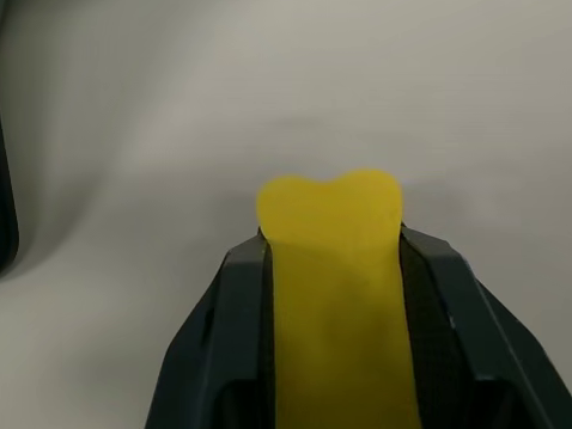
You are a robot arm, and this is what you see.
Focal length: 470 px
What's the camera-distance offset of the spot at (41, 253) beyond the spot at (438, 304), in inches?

1.7 inches

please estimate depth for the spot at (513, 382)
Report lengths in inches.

2.4 inches

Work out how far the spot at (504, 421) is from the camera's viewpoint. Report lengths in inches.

2.4 inches

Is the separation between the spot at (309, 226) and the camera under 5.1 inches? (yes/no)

yes

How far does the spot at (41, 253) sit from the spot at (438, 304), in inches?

3.7 inches

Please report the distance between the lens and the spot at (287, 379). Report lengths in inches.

3.3 inches

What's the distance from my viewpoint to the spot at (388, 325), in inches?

3.4 inches

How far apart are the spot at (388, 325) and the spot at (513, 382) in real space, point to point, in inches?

1.1 inches

